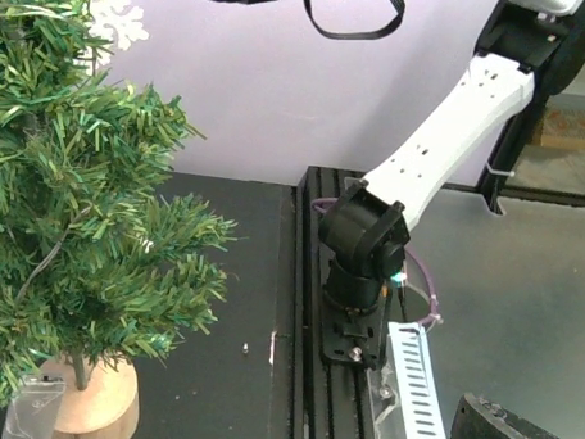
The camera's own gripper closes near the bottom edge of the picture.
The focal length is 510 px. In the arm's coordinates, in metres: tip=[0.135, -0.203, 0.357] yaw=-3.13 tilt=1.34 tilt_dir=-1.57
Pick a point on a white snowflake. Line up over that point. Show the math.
White snowflake: pixel (117, 18)
Where the gripper would land: below the picture
Error right in the picture ≈ -0.064 m
Error up in the picture ≈ 0.269 m
Picture right, in the arm's axes = (cos(yaw), sin(yaw)) = (cos(-3.13), sin(-3.13)) = (-1.000, -0.012)
Picture up, in the arm's axes = (-sin(yaw), cos(yaw)) = (0.012, -1.000)
Move = error right · picture right + error up · picture up = -0.064 · (-1.000, -0.012) + 0.269 · (0.012, -1.000) = (0.067, -0.268) m
New position = tip + move = (0.135, -0.203) + (0.067, -0.268) = (0.202, -0.471) m
Distance to move = √(0.067² + (-0.268)²) = 0.276 m
Lined up already (within 0.02 m)? 0.276 ≥ 0.02, so no
